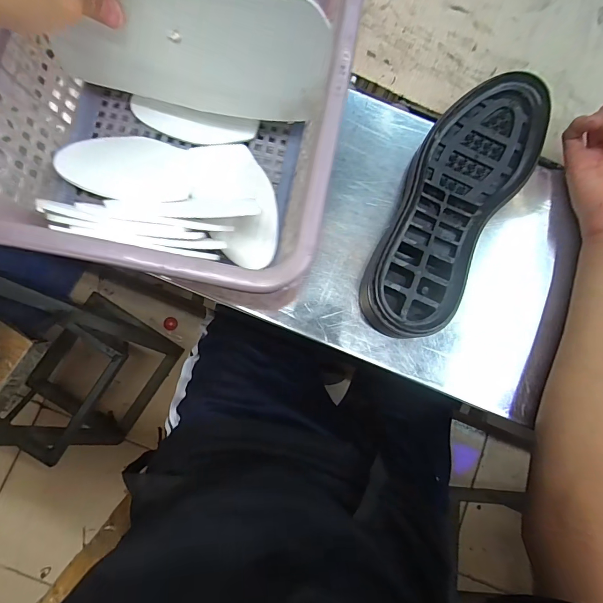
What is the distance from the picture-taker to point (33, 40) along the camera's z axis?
0.266 metres

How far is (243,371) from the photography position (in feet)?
1.342

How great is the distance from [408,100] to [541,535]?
39.0 cm

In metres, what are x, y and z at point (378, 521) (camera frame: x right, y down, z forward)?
(0.067, 0.190, 0.318)

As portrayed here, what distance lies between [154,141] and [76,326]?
0.538 meters

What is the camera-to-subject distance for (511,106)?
0.329m

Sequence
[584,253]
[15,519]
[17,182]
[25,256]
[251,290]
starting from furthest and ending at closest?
[15,519] > [25,256] > [584,253] > [17,182] > [251,290]

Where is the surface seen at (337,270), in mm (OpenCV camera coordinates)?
(31, -26, 314)

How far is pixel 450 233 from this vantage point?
0.985 feet

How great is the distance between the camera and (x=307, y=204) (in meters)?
0.238

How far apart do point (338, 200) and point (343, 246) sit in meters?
0.042

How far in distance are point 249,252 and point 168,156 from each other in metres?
0.107

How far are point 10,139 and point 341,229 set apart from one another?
0.254m

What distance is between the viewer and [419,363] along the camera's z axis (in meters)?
0.303

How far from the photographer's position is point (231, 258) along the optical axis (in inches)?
11.65

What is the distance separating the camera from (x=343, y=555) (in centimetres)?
26.5

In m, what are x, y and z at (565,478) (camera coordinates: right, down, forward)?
(0.187, 0.125, 0.259)

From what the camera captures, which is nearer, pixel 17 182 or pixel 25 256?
pixel 17 182

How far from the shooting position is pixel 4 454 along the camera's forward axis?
978 mm

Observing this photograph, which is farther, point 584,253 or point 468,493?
point 468,493

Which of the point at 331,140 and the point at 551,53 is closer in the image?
the point at 331,140

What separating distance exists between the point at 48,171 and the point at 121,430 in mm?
890

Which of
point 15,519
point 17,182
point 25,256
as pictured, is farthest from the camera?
point 15,519
